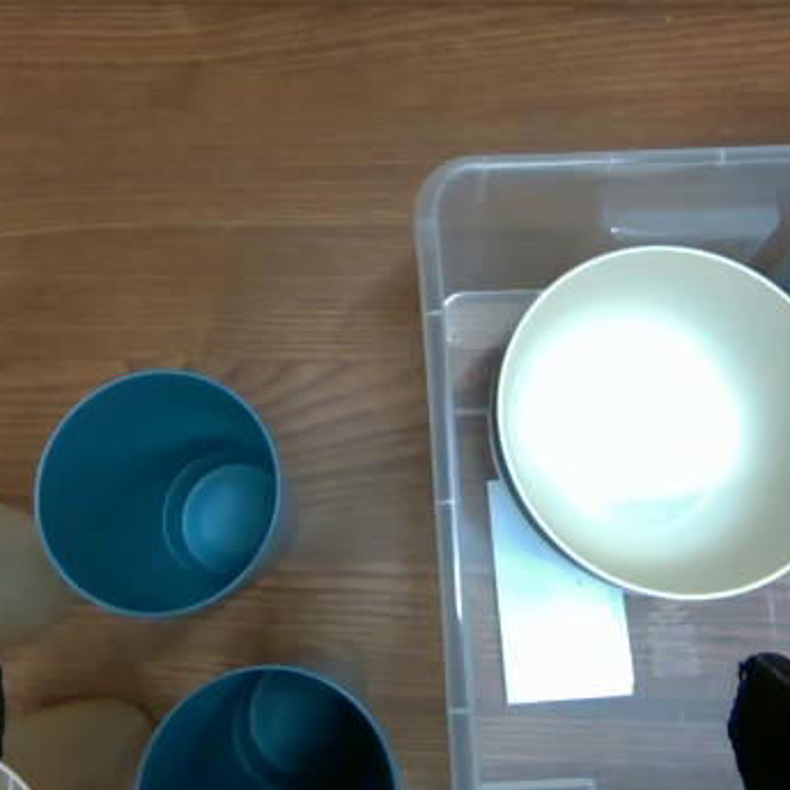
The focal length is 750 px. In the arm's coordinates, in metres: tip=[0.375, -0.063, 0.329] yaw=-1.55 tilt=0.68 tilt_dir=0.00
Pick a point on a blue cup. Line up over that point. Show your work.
Blue cup: at (159, 483)
Spot straight below the gripper: (361, 607)
Error right in the image ≈ -0.103 m
Error up in the image ≈ 0.062 m
Image right, in the arm's axes = (cos(yaw), sin(yaw)) = (cos(-1.55), sin(-1.55)) = (0.021, -1.000)
Image up, in the arm's axes = (-sin(yaw), cos(yaw)) = (1.000, 0.021)
Move = error right · image right + error up · image up = -0.103 · (0.021, -1.000) + 0.062 · (1.000, 0.021) = (0.060, 0.104) m
New position = tip + move = (0.375, -0.063) + (0.060, 0.104) = (0.435, 0.041) m
Distance to move = √(0.060² + 0.104²) = 0.120 m
Lined up to begin with (within 0.02 m)? 0.120 ≥ 0.02, so no
